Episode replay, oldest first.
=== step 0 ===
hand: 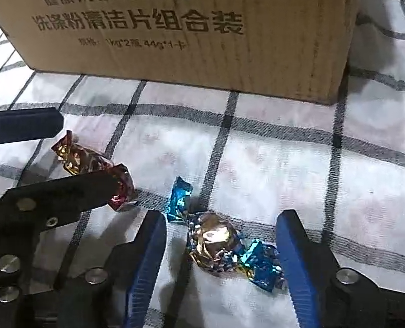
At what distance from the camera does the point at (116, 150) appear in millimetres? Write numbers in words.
one hundred seventy-two millimetres
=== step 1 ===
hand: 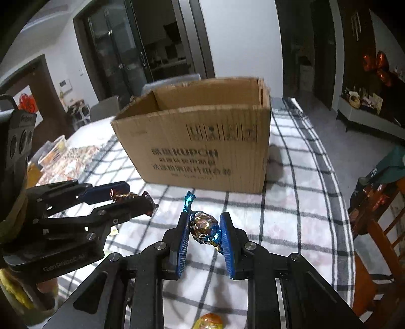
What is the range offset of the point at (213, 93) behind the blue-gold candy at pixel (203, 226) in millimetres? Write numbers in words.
one hundred sixty-two millimetres
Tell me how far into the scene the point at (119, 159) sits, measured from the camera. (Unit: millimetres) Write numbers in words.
four hundred five millimetres
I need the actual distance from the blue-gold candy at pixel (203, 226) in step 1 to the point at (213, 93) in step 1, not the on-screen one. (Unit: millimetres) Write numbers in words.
two hundred fifty-three millimetres
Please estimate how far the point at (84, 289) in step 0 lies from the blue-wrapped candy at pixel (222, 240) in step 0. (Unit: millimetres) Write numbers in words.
sixty-four millimetres
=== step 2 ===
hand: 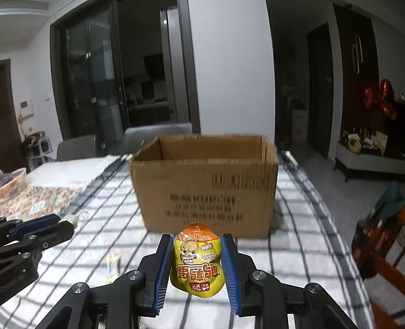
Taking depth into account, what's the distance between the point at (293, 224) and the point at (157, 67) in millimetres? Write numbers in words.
three thousand seven hundred sixty-six millimetres
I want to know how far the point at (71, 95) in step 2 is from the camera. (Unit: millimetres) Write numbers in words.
one thousand six hundred thirty-six millimetres
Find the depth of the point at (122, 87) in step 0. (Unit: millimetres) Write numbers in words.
one hundred ninety-four millimetres
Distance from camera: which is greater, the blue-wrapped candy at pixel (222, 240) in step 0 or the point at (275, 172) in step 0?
the point at (275, 172) in step 0
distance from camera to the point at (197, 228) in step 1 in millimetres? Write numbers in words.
one hundred thirteen millimetres
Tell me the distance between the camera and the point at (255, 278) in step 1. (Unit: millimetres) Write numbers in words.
fifty-four millimetres
